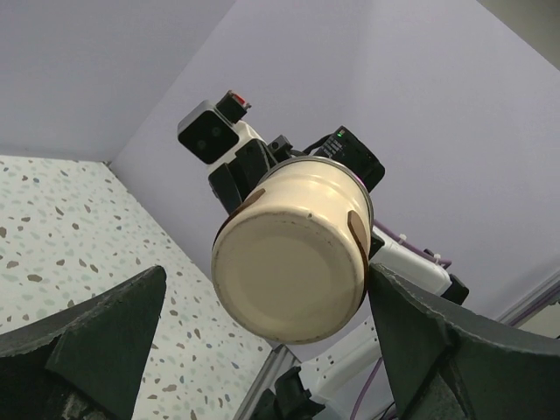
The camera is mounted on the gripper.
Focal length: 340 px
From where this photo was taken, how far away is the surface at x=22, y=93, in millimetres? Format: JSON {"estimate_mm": 649}
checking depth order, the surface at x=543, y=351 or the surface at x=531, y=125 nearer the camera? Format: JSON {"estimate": "surface at x=543, y=351"}
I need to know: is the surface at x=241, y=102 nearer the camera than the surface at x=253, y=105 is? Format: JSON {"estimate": true}
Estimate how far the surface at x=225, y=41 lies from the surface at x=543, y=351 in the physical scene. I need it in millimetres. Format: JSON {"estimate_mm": 1007}
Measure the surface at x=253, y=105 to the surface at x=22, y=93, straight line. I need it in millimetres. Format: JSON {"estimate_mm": 498}
